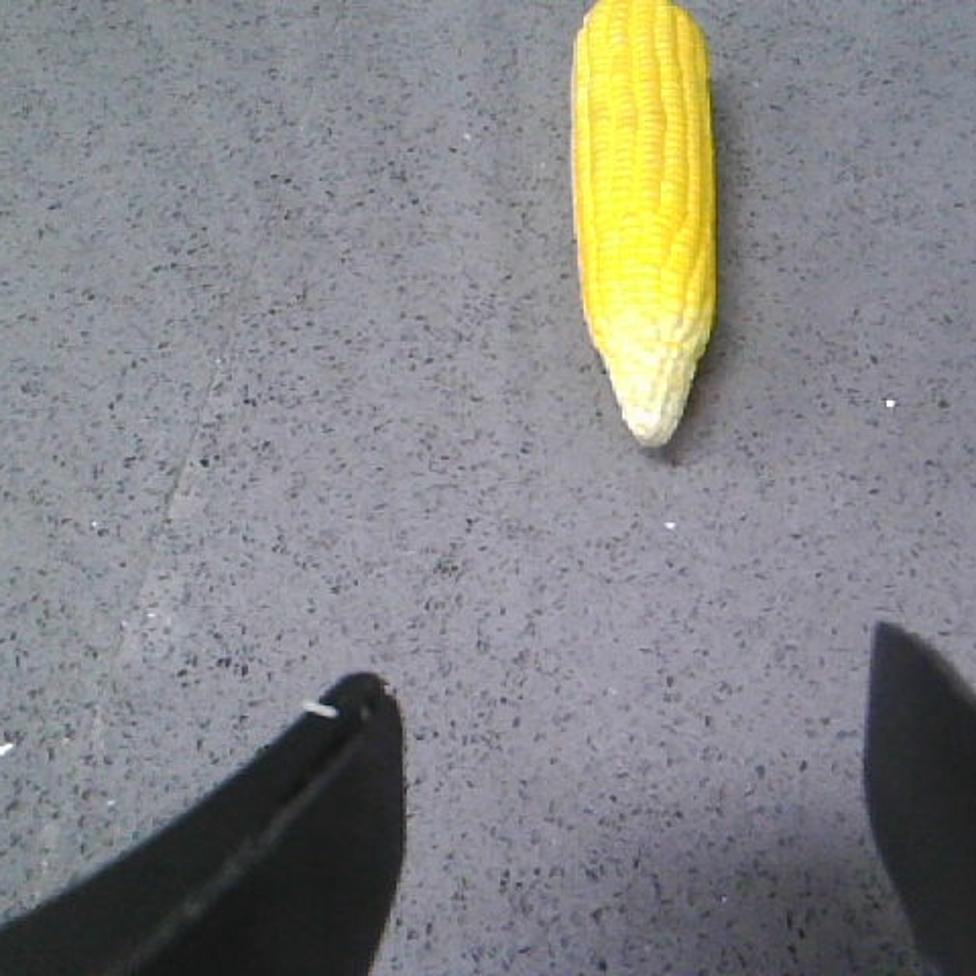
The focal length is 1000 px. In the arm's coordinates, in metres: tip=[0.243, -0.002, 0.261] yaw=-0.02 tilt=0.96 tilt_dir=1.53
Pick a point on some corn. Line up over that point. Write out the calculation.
Corn: at (643, 143)
Going straight down, the gripper lands at: (633, 954)
Gap right in the picture ≈ 0.007 m
Gap up in the picture ≈ 0.231 m
Picture right, in the arm's axes = (cos(yaw), sin(yaw)) = (cos(-0.02), sin(-0.02)) = (1.000, -0.020)
Picture up, in the arm's axes = (-sin(yaw), cos(yaw)) = (0.020, 1.000)
Move = gap right × picture right + gap up × picture up = 0.007 × (1.000, -0.020) + 0.231 × (0.020, 1.000) = (0.012, 0.231) m
Goal = tip + move = (0.243, -0.002) + (0.012, 0.231) = (0.255, 0.229) m
Length of the move = √(0.012² + 0.231²) = 0.231 m
Lined up before moving (within 0.02 m)? 0.231 ≥ 0.02, so no
